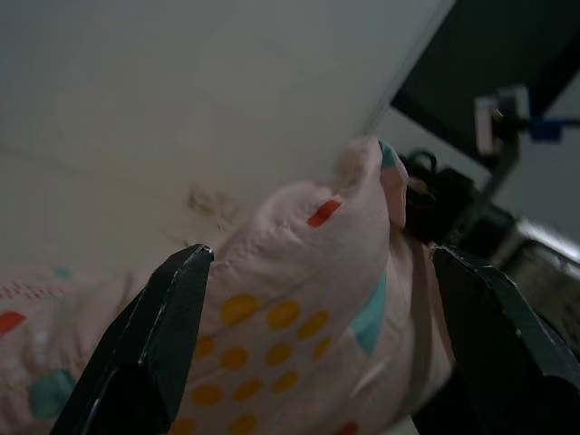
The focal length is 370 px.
Estimate how far from the lens the spot at pixel column 532, row 333 is.
Answer: roughly 7.0cm
Depth to the spot at pixel column 297, row 24, please.
Answer: roughly 92.2cm
How distant is the spot at pixel column 91, row 384 from the spot at pixel column 496, row 285?
Answer: roughly 8.3cm
Estimate depth: the spot at pixel column 216, row 71.
Answer: roughly 91.2cm
How far does the spot at pixel column 91, row 384 lie from the point of view of this shot?
Answer: roughly 6.3cm
